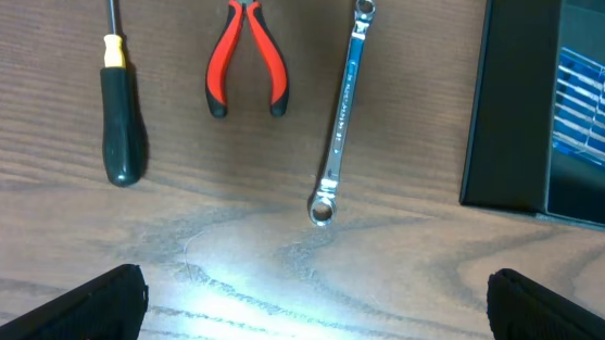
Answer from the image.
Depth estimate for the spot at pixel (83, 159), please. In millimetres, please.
About 238 millimetres.
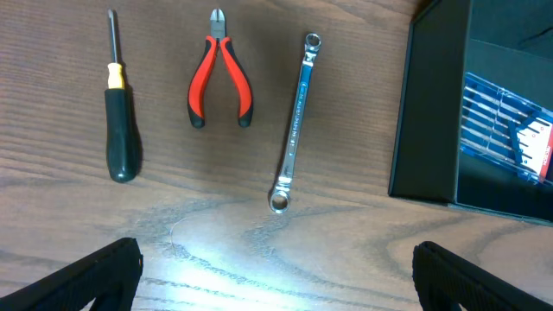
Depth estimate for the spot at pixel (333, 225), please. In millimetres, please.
About 255 millimetres.
